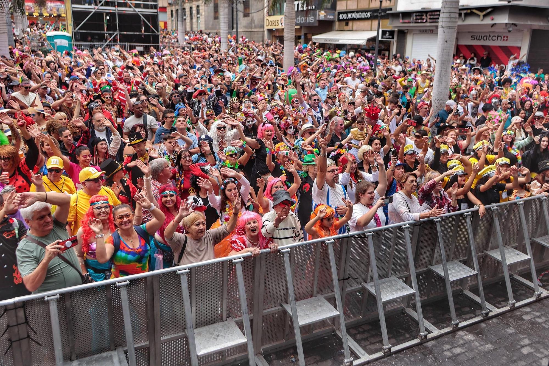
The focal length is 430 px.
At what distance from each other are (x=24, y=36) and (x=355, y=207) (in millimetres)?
28889

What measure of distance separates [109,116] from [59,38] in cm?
1922

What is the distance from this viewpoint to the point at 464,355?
192 inches

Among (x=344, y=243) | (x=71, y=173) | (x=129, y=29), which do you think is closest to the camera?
(x=344, y=243)

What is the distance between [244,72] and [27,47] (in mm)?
13317

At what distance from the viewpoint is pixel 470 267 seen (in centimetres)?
577

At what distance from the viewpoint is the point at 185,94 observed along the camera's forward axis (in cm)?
1057

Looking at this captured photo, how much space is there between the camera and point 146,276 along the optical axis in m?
3.79

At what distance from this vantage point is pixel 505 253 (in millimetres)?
6113

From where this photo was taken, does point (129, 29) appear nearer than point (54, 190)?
No

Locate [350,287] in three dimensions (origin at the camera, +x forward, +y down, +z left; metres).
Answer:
(4.97, 1.19, -0.87)

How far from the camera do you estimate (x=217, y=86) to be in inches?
444

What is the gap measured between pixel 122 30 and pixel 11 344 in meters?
28.8

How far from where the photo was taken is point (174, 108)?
10.4 meters

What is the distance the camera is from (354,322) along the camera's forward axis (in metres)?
5.20

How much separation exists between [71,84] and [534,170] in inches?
392

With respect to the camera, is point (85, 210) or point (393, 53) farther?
point (393, 53)

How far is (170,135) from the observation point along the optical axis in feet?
22.0

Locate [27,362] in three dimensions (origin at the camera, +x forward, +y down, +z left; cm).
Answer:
(342, 141, 194)

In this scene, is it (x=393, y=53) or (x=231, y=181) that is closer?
(x=231, y=181)

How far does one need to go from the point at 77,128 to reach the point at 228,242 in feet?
13.8

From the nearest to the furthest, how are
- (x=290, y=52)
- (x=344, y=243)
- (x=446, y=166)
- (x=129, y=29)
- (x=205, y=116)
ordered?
(x=344, y=243), (x=446, y=166), (x=205, y=116), (x=290, y=52), (x=129, y=29)

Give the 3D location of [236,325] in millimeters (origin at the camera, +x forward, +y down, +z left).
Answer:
(4301, 1411, 374)
